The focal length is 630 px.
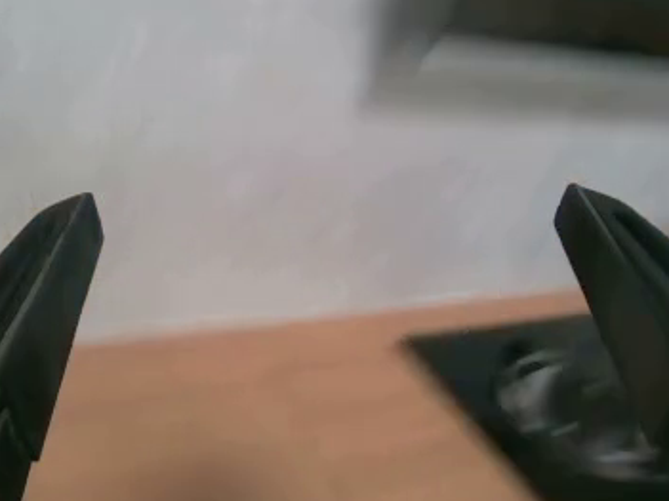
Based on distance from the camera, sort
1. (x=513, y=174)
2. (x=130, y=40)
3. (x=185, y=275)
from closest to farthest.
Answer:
(x=130, y=40), (x=185, y=275), (x=513, y=174)

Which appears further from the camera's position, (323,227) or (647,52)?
(323,227)

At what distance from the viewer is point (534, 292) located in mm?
1079

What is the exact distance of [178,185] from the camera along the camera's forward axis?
696 mm

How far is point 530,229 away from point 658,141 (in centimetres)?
23.7

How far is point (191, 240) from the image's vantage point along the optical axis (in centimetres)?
74.4

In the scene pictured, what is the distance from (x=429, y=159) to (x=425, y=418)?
340 millimetres

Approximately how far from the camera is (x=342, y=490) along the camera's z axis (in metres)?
0.61

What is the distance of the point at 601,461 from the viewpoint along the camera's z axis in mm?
724

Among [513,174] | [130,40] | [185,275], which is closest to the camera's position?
[130,40]

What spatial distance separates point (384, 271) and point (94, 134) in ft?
1.54

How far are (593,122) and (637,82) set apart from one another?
3.07 inches

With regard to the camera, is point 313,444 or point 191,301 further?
point 191,301

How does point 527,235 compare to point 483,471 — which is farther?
point 527,235

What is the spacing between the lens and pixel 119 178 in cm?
66.0

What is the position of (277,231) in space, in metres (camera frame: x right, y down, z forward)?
(-0.076, -0.025, 0.796)

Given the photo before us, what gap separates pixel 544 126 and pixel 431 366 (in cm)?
38.2

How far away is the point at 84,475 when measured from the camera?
543 mm

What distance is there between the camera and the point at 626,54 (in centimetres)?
67.5

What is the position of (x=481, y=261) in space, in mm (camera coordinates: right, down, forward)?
(232, 17, 1014)

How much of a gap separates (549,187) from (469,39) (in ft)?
1.46

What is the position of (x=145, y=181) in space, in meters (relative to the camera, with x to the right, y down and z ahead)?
(-0.212, -0.077, 0.675)

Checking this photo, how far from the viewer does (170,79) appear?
0.63 meters
